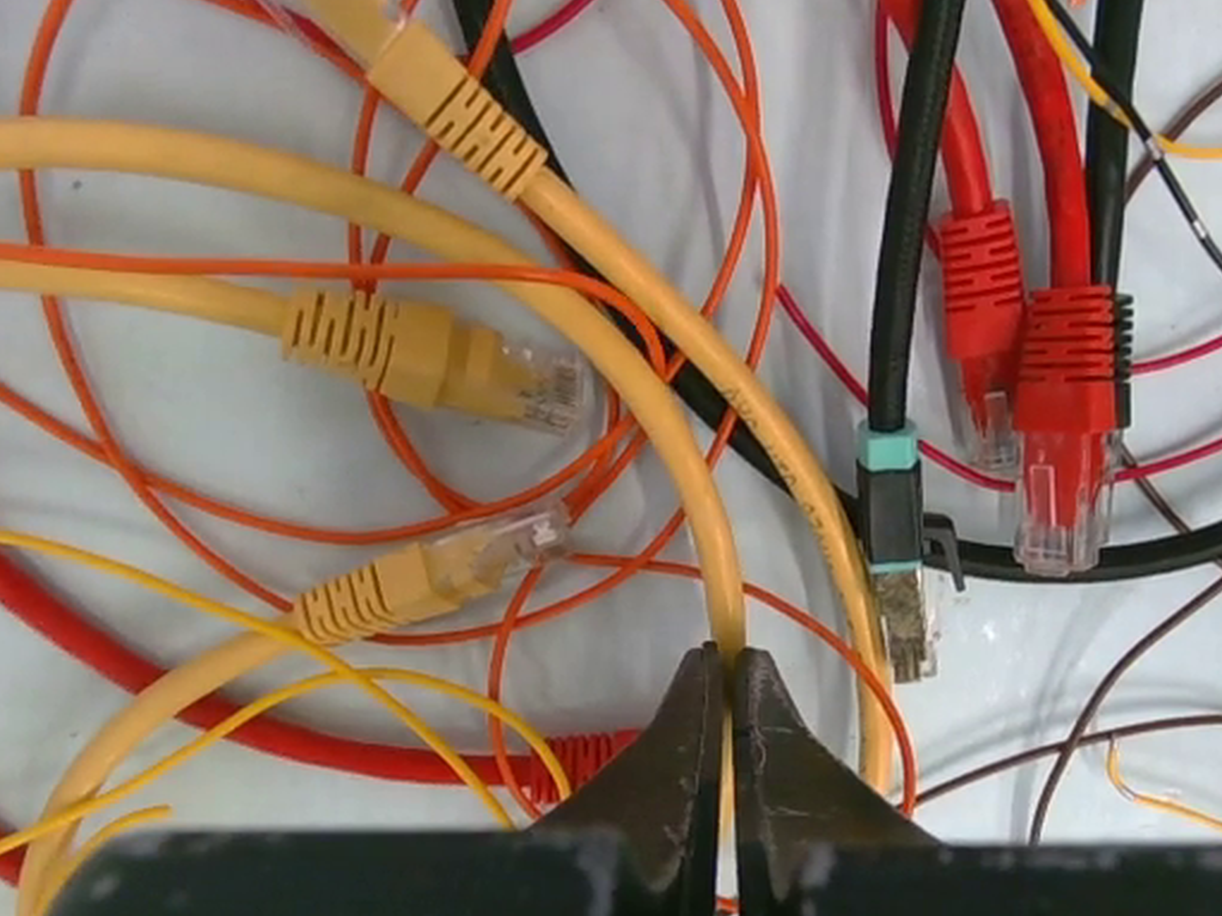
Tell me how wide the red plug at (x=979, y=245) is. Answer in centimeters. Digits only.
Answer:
1.2
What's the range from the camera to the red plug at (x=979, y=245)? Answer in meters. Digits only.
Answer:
0.143
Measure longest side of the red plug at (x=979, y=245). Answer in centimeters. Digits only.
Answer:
4.3
